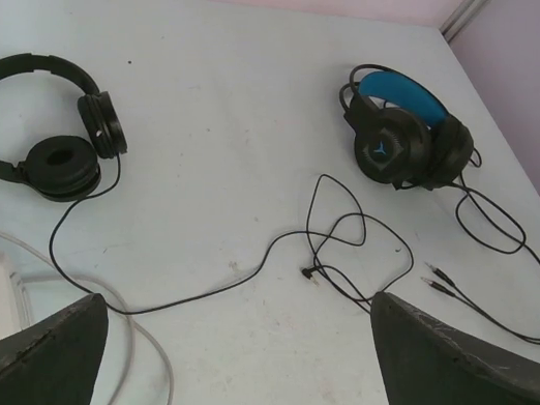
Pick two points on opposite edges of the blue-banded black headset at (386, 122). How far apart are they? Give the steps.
Real span ≈ 20.1 cm
Edge pixels: (346, 83), (449, 183)
Span in the image = √((449 − 346)² + (183 − 83)²) = 144 px
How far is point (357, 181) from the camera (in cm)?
62.3
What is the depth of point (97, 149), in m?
0.460
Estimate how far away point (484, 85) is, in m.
0.882
